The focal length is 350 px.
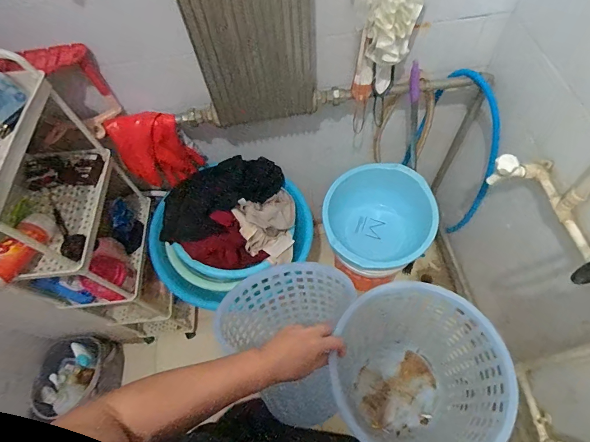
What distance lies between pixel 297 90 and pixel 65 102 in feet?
1.735

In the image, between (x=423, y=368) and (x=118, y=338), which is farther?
(x=118, y=338)

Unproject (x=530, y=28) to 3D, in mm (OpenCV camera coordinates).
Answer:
(528, -432, 765)

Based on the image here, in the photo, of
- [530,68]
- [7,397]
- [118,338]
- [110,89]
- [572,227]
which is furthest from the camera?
[118,338]

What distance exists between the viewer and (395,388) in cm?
71.1

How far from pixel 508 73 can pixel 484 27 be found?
0.129 meters

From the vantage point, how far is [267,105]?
861 millimetres

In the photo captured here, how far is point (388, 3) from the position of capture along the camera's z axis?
656 mm

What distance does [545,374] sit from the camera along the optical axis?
2.906 feet

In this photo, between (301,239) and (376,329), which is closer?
(376,329)

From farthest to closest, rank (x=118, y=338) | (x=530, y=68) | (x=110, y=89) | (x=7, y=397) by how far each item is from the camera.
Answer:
(x=118, y=338), (x=7, y=397), (x=110, y=89), (x=530, y=68)

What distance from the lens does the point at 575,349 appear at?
0.773 meters

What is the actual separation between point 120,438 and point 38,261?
0.576 metres

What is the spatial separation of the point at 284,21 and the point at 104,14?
0.369 m

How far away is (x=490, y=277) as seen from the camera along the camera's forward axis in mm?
1078

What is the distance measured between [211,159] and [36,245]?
503 millimetres

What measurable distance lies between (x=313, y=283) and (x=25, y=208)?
0.682 meters

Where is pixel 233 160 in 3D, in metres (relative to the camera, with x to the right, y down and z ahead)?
(-0.174, -0.172, 1.008)

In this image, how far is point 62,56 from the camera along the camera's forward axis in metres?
0.756

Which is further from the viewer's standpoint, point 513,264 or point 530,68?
point 513,264

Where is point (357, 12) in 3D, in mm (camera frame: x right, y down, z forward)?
(148, -491, 821)

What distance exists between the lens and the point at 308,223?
1.043 meters

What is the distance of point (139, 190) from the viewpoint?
41.36 inches
